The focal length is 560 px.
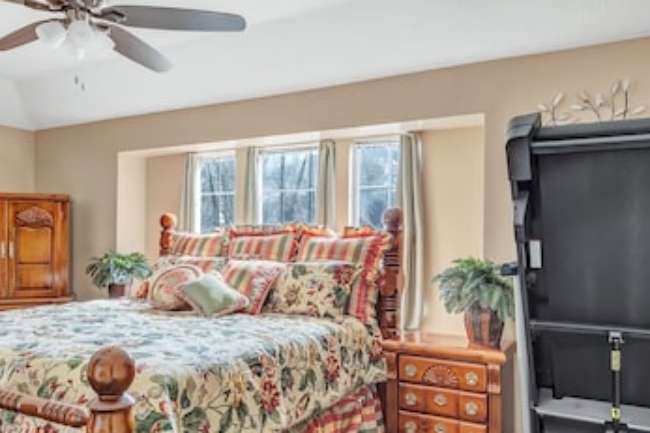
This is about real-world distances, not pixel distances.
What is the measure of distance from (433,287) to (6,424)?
3012 mm

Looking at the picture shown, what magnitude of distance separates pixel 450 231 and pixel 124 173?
127 inches

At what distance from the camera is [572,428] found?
264 cm

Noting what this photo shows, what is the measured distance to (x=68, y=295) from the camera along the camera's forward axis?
5.40m

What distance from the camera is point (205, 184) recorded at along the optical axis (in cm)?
540

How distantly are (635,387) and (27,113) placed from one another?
571 centimetres

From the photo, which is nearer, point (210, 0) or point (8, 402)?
point (8, 402)

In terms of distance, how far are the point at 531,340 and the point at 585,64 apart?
179 cm

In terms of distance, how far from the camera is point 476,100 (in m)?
3.73

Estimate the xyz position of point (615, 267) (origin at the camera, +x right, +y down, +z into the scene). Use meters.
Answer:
(1.25, 0.22, 2.45)

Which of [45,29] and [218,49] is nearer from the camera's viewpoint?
[45,29]

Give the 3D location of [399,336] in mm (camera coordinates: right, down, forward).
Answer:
(471, 763, 3532)

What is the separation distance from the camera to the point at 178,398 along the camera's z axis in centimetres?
197

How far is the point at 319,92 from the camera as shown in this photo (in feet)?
14.3

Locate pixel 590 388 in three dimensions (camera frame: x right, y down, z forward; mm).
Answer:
(1242, 809, 2628)

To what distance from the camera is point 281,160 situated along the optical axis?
4.95 metres

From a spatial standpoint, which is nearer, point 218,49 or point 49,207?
point 218,49

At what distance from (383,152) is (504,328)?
1.69 m

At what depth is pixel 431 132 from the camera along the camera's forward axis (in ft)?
14.0

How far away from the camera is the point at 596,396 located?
2616mm

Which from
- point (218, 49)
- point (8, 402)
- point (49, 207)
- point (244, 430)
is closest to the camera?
point (8, 402)

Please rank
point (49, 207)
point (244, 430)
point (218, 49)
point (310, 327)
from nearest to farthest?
point (244, 430), point (310, 327), point (218, 49), point (49, 207)

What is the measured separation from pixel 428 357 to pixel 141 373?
1848 millimetres
